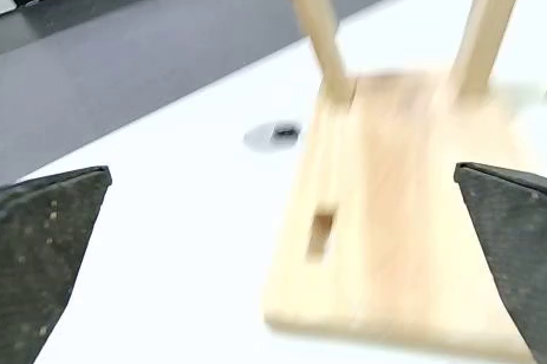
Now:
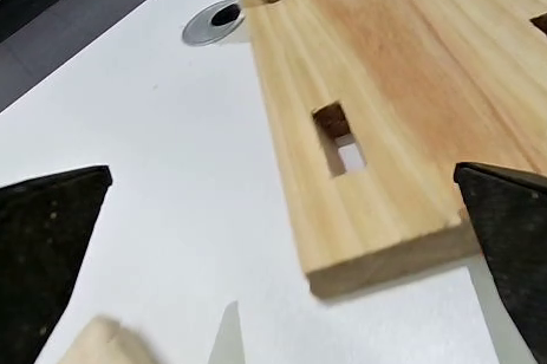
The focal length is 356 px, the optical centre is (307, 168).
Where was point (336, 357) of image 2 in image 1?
out of view
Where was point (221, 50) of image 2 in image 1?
[275, 165]
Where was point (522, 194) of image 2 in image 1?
on the gripper
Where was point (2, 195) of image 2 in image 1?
on the gripper
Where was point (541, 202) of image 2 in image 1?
on the gripper
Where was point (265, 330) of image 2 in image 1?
out of view
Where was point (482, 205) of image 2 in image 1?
on the gripper
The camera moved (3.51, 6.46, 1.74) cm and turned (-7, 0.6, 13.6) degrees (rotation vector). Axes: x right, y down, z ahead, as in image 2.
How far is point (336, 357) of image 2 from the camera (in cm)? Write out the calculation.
In image 1: out of view, so can't triangulate
Estimated depth: about 12.2 cm
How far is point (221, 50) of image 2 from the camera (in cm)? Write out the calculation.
In image 1: (275, 165)
Lens distortion: small
With the camera's turn undone = (275, 165) rotated by (7, -0.6, -13.6) degrees = (266, 130)
Shift in y = 130 - 50 = 80 px
Pixels from centre = 130 - 168 = -38 px
Depth = (focal length * move down - pixels from centre * move ahead) / shift = (356 * 6.46 - (-38) * 1.74) / 80 = (2299.76 - (-66.12)) / 80 = 2365.88 / 80 = 29.6 cm
